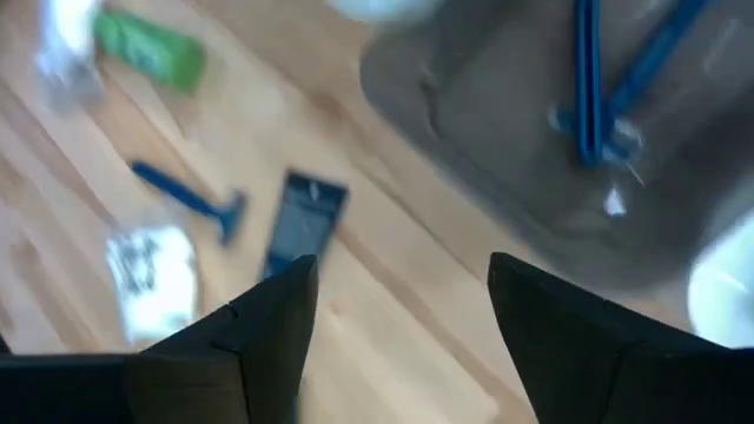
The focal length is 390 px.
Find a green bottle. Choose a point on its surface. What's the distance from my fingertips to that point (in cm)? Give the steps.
Where the fingertips would meet: at (412, 276), depth ≈ 10.9 cm
Green bottle: at (158, 51), depth ≈ 27.0 cm
Ahead = object depth - fingertip depth = 27.0 - 10.9 = 16.1 cm
Right of the fingertips ≈ -16.4 cm
Down from the fingertips ≈ -13.2 cm
Distance = √(ahead² + right² + down²) = √(16.1² + (-16.4)² + (-13.2)²) = 26.5 cm
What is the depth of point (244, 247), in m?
0.273
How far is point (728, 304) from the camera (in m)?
0.175
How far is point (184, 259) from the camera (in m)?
0.277
